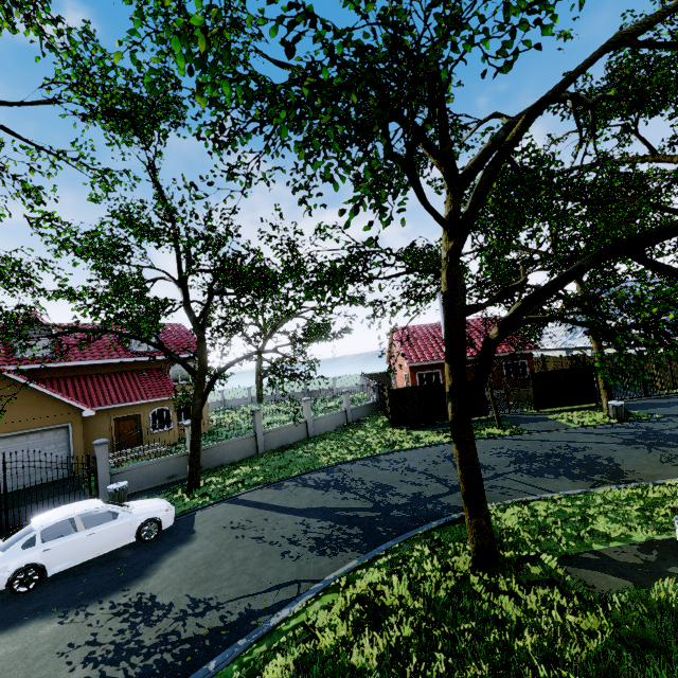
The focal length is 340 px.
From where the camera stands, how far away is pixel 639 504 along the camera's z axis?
29.7ft

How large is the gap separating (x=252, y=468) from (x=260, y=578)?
28.5 ft

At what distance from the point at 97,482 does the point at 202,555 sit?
7.79 meters

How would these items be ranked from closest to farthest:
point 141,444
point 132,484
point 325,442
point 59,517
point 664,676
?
point 664,676 → point 59,517 → point 132,484 → point 325,442 → point 141,444

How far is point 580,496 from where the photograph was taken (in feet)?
32.9

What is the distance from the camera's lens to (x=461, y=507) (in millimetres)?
10156

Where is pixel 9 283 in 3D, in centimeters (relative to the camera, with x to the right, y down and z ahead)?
(-1262, -213, 1296)

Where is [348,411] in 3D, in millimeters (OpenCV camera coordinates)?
(645, 5198, 24281)

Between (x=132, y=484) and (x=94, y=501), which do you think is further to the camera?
(x=132, y=484)

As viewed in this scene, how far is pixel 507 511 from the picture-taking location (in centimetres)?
952

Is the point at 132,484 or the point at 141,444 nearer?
the point at 132,484

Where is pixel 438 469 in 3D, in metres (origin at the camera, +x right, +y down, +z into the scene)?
(3.94, 5.21, 13.50)

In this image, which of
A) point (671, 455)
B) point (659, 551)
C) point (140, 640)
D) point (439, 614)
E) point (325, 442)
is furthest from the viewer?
point (325, 442)

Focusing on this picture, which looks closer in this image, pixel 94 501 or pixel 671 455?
pixel 94 501

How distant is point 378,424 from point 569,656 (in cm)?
1784

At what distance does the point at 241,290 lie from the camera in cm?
1467

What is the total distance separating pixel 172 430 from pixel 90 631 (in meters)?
18.1

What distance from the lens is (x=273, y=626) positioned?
629 cm

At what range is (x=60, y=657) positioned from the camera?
615 cm

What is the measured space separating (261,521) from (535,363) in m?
38.2

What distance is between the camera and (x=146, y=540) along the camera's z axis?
10.2 meters

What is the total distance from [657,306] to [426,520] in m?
7.49

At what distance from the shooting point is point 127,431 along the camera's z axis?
21734 mm
